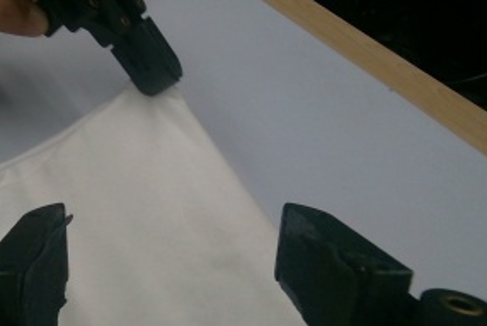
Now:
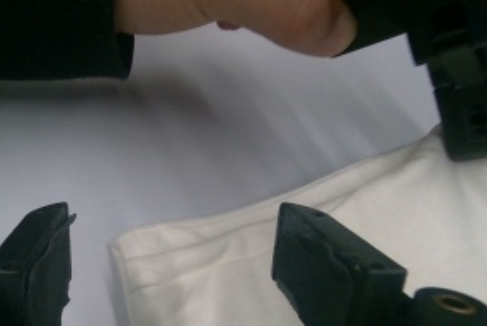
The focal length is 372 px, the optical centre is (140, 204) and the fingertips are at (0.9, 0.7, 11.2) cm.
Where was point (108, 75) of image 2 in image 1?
out of view
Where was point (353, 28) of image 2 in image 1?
[44, 15]
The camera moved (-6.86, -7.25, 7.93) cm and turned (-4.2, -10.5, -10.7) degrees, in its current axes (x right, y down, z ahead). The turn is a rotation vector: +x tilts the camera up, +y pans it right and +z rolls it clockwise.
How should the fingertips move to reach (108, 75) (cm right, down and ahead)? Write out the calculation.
Match in image 1: out of view, so can't triangulate
Estimated depth ≈ 17.9 cm
Right of the camera = (x − centre x) × depth / focal length = (108 − 140) × 17.9 / 372 = -1.5 cm
Down from the camera = (y − centre y) × depth / focal length = (75 − 204) × 17.9 / 372 = -6.2 cm
Offset = (right, down, depth) − fingertips = (-1.5, -6.2, 17.9) − (0.9, 0.7, 11.2) = (-2.4, -6.9, 6.7) cm
Is that point where the fingertips would close? no
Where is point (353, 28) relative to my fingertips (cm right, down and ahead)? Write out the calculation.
Match in image 1: (44, 15)
Lens distortion: small
Corrected for the turn = (44, 15) rotated by (4.2, 10.5, 10.7) degrees = (151, -25)
Disparity in x = 151 − 353 = -202 px
Pixels from centre = 151 − 140 = 11 px
Depth = (focal length × move right − pixels from centre × move ahead) / disparity = (372 × (-6.86) − 11 × 7.93) / (-202) = (-2551.92 − 87.23) / (-202) = -2639.15 / (-202) = 13.1 cm
Right of the camera = (x − centre x) × depth / focal length = (353 − 140) × 13.1 / 372 = 7.5 cm
Down from the camera = (y − centre y) × depth / focal length = (28 − 204) × 13.1 / 372 = -6.2 cm
Offset = (right, down, depth) − fingertips = (7.5, -6.2, 13.1) − (0.9, 0.7, 11.2) = (6.6, -6.9, 1.9) cm
Is that point where the fingertips would close? no
